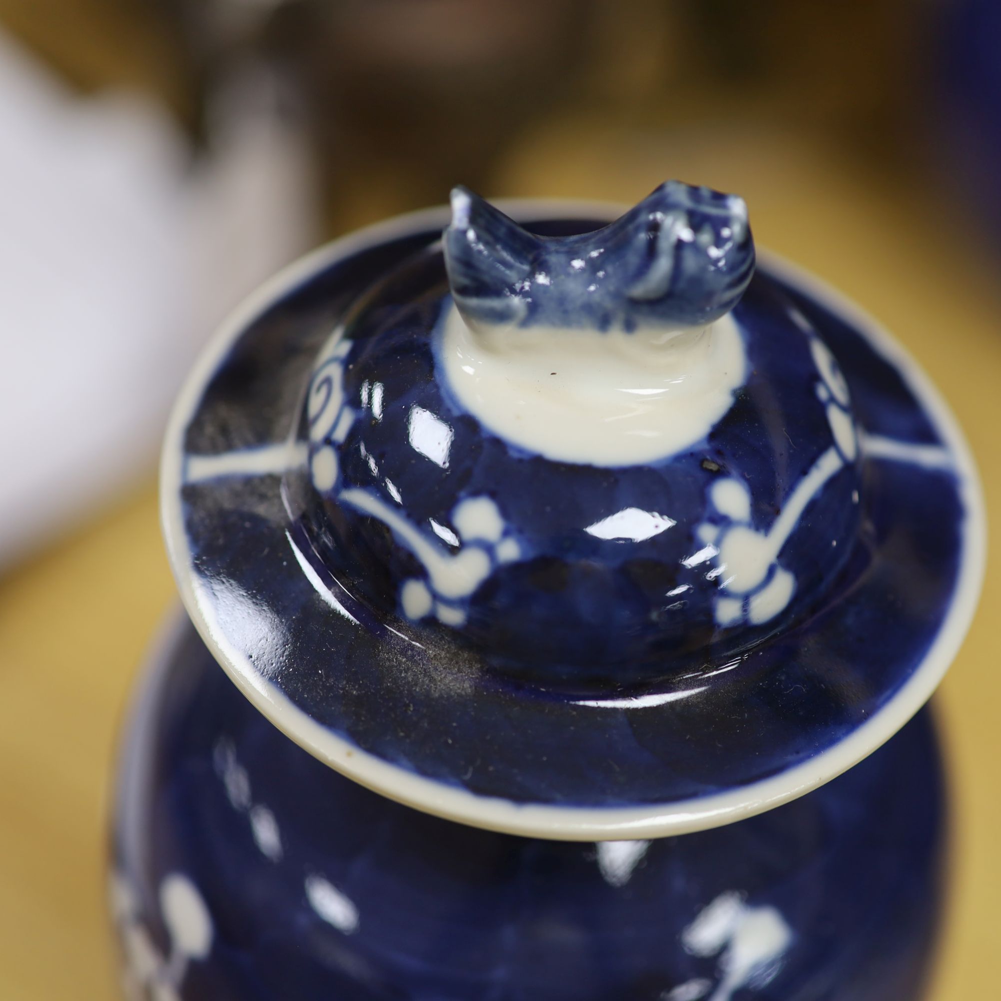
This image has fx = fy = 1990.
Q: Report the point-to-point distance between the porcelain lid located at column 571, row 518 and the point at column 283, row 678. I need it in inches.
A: 1.3 inches.
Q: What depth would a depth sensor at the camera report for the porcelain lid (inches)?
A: 8.0 inches.
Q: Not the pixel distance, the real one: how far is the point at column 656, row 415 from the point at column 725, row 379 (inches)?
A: 0.4 inches.
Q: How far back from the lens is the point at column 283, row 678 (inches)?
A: 7.9 inches.
